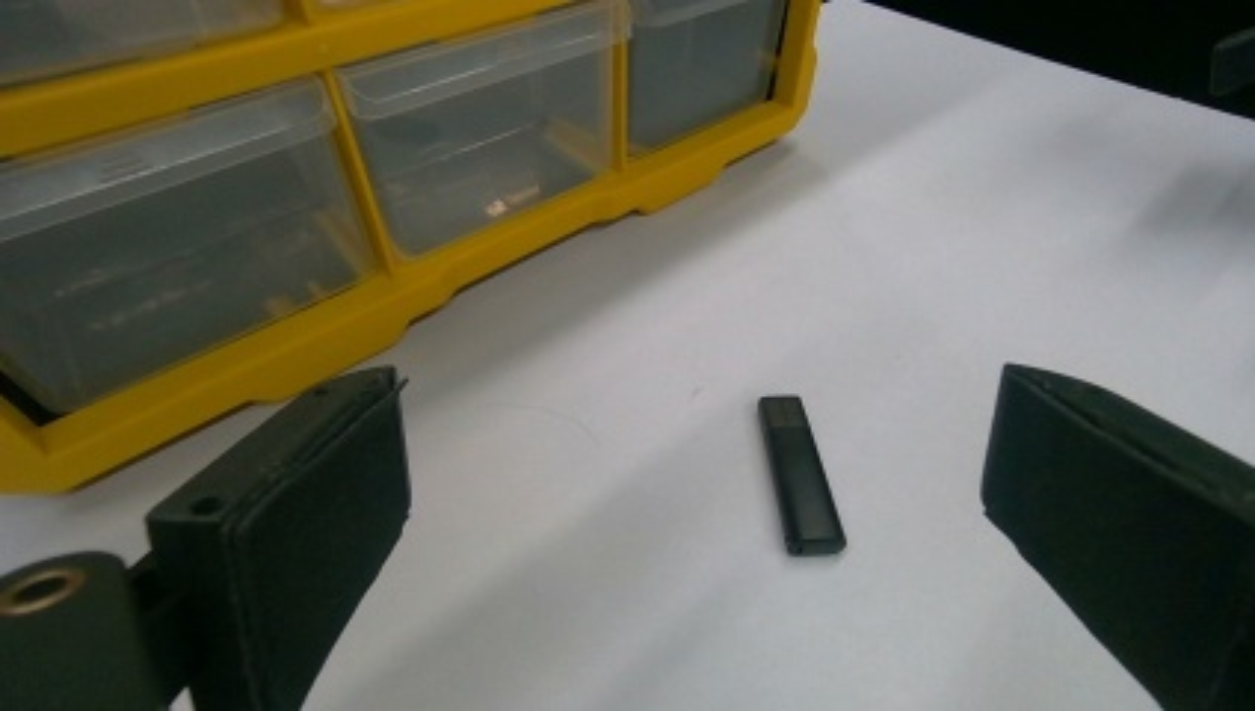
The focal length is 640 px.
[request] Tell me how wide the stick @ x=800, y=475 is. Report lengths in cm.
[reply] 1.7 cm
[request] How far away from the viewer does the stick @ x=800, y=475 sit (cm)?
[reply] 21.4 cm
